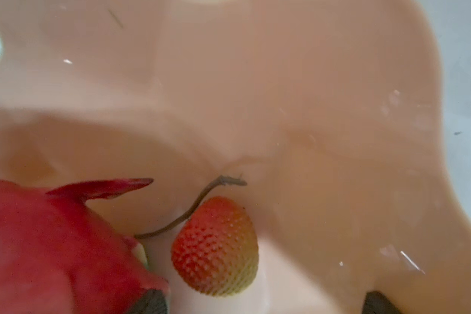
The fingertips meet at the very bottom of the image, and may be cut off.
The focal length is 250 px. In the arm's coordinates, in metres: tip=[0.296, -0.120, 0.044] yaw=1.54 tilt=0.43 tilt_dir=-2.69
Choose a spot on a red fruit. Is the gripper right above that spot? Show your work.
Red fruit: pixel (214, 249)
Where the gripper would land: (278, 264)
Error right in the picture ≈ -0.023 m
Error up in the picture ≈ 0.015 m
Picture right, in the arm's axes = (cos(yaw), sin(yaw)) = (cos(1.54), sin(1.54)) = (0.031, 1.000)
Picture up, in the arm's axes = (-sin(yaw), cos(yaw)) = (-1.000, 0.031)
Move = error right × picture right + error up × picture up = -0.023 × (0.031, 1.000) + 0.015 × (-1.000, 0.031) = (-0.016, -0.023) m
Target = tip + move = (0.296, -0.120) + (-0.016, -0.023) = (0.280, -0.143) m
Distance to move = √((-0.016)² + (-0.023)²) = 0.028 m
Lined up (within 0.02 m)? 0.028 ≥ 0.02, so no
